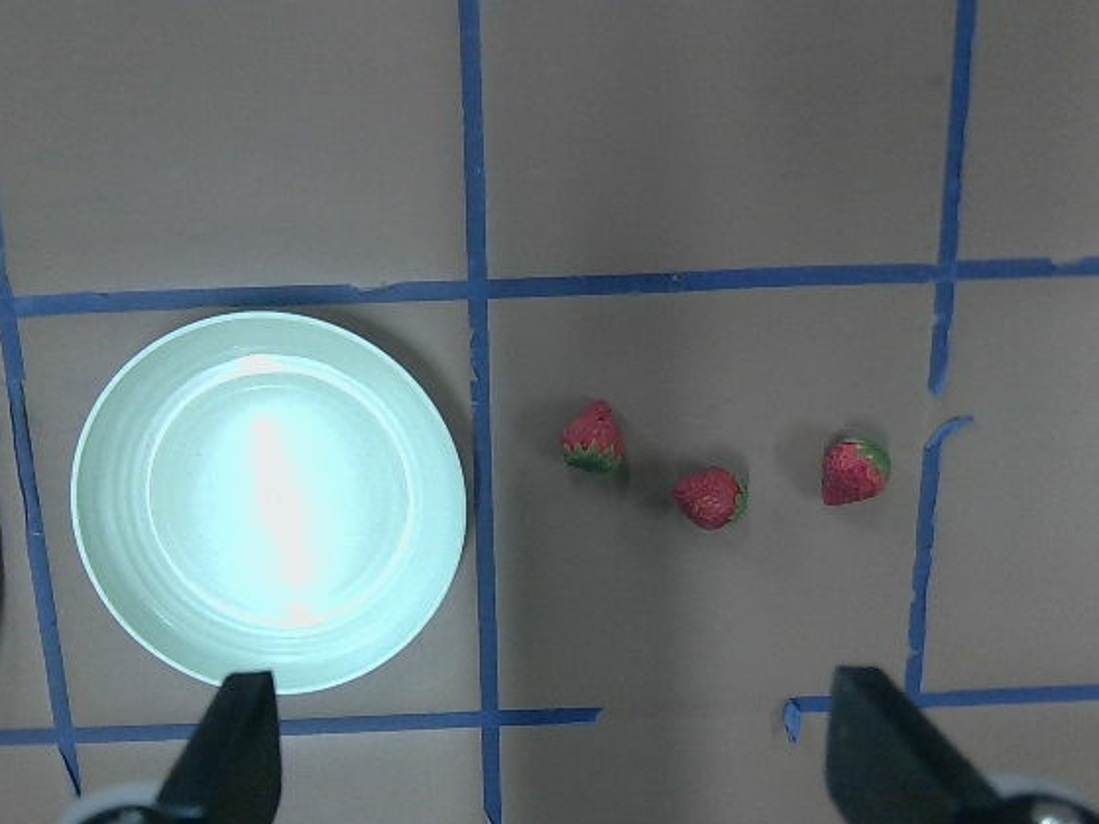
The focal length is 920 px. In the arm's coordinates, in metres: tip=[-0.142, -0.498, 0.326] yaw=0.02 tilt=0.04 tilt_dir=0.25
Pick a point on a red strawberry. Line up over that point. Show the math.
Red strawberry: pixel (856, 463)
Spot straight below the gripper: (498, 421)
Error right in the image ≈ 0.178 m
Error up in the image ≈ -0.022 m
Image right, in the arm's axes = (cos(yaw), sin(yaw)) = (cos(0.02), sin(0.02)) = (1.000, 0.020)
Image up, in the arm's axes = (-sin(yaw), cos(yaw)) = (-0.020, 1.000)
Move = error right × image right + error up × image up = 0.178 × (1.000, 0.020) + (-0.022) × (-0.020, 1.000) = (0.178, -0.018) m
New position = tip + move = (-0.142, -0.498) + (0.178, -0.018) = (0.036, -0.516) m
Length of the move = √(0.178² + (-0.018)²) = 0.179 m
Lined up already (within 0.02 m)? 0.179 ≥ 0.02, so no
